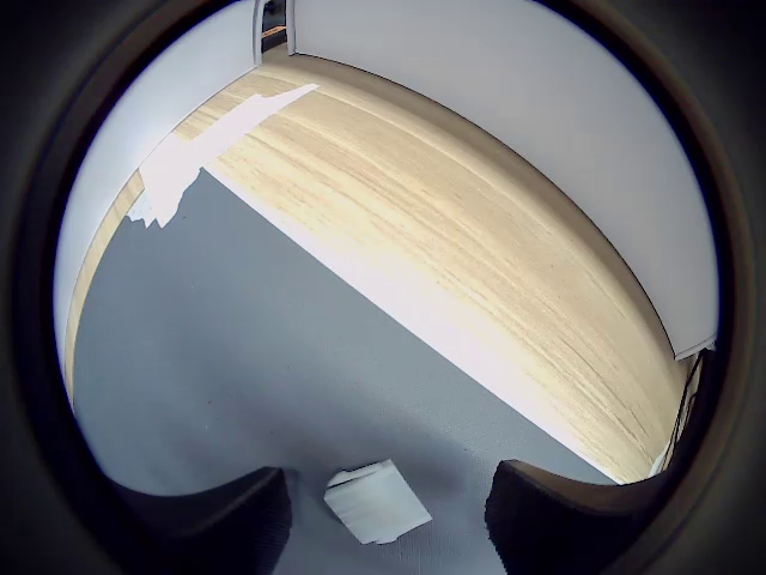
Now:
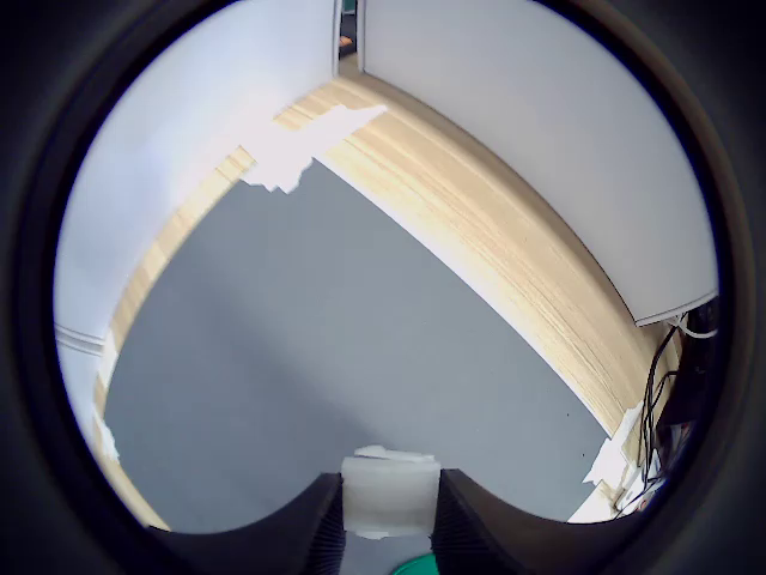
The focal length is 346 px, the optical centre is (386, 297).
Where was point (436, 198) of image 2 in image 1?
[391, 207]
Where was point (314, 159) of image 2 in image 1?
[202, 171]
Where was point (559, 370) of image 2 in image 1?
[596, 455]
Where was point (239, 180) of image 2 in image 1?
[126, 216]
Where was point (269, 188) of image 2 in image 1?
[147, 223]
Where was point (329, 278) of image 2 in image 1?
[216, 368]
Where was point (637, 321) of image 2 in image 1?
[676, 355]
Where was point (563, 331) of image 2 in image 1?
[604, 401]
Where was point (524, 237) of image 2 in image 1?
[547, 263]
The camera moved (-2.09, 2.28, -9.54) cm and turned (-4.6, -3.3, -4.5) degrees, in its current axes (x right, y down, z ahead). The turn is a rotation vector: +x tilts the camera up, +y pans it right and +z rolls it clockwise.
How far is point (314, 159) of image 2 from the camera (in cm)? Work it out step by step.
In image 1: (202, 171)
Lens distortion: too large to triangulate
Estimated depth: about 21.6 cm
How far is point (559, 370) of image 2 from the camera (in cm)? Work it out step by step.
In image 1: (596, 455)
Lens distortion: too large to triangulate
Estimated depth: about 19.6 cm
